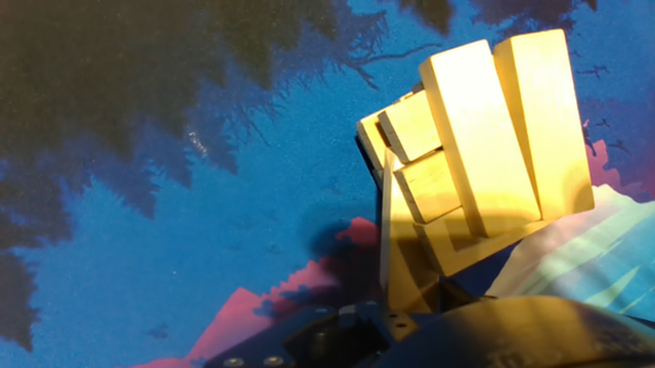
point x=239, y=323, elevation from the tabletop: 0.0 cm.
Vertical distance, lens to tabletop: 25.8 cm.
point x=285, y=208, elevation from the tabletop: 0.0 cm.
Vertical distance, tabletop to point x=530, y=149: 8.5 cm.
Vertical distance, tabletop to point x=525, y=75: 8.6 cm.
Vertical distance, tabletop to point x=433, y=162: 7.3 cm.
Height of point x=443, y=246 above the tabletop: 7.3 cm.
